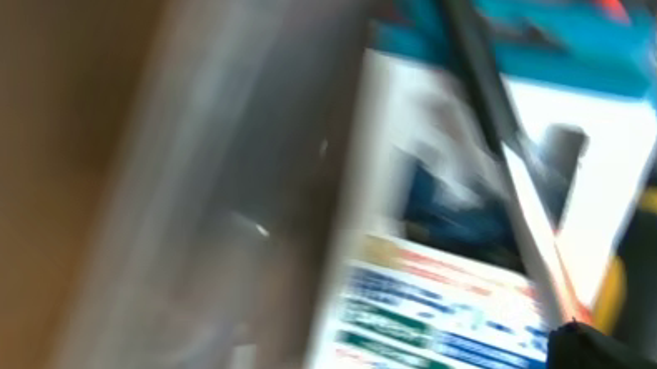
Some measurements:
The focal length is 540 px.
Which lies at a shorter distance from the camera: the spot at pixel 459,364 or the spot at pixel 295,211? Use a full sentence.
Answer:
The spot at pixel 459,364 and the spot at pixel 295,211 differ in depth, and the closer of them is the spot at pixel 459,364.
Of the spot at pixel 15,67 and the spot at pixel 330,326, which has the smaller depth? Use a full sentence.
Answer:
The spot at pixel 15,67 and the spot at pixel 330,326 differ in depth, and the closer of them is the spot at pixel 330,326.
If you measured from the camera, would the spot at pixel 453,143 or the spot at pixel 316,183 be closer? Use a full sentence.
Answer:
Between the spot at pixel 453,143 and the spot at pixel 316,183, the one more in the foreground is the spot at pixel 453,143.
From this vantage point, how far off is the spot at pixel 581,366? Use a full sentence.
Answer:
The distance between the lens and the spot at pixel 581,366 is 8.8 centimeters.
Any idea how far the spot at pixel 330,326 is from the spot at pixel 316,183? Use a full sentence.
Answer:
In the real scene, the spot at pixel 330,326 and the spot at pixel 316,183 are separated by 5.6 centimeters, point to point.
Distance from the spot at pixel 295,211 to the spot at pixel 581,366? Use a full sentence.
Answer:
The vector from the spot at pixel 581,366 to the spot at pixel 295,211 has a length of 13.5 centimeters.
